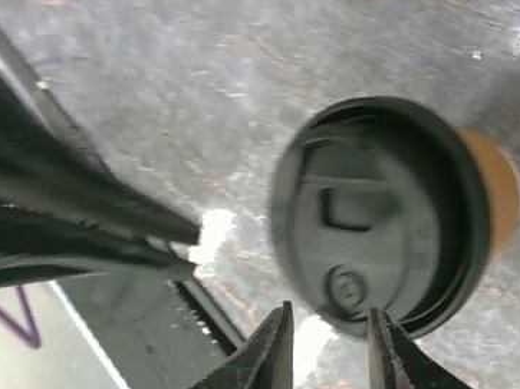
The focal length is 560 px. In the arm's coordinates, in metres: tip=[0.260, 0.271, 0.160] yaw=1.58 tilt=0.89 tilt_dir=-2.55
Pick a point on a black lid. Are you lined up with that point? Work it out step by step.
Black lid: at (379, 226)
Where the gripper would land, going straight down: (403, 288)
Gap right in the picture ≈ -0.009 m
Gap up in the picture ≈ 0.020 m
Picture right, in the arm's axes = (cos(yaw), sin(yaw)) = (cos(1.58), sin(1.58)) = (-0.009, 1.000)
Picture up, in the arm's axes = (-sin(yaw), cos(yaw)) = (-1.000, -0.009)
Move = gap right × picture right + gap up × picture up = -0.009 × (-0.009, 1.000) + 0.020 × (-1.000, -0.009) = (-0.020, -0.009) m
Goal = tip + move = (0.260, 0.271) + (-0.020, -0.009) = (0.240, 0.262) m
Length of the move = √((-0.020)² + (-0.009)²) = 0.022 m
Lined up (within 0.02 m)? 0.022 ≥ 0.02, so no
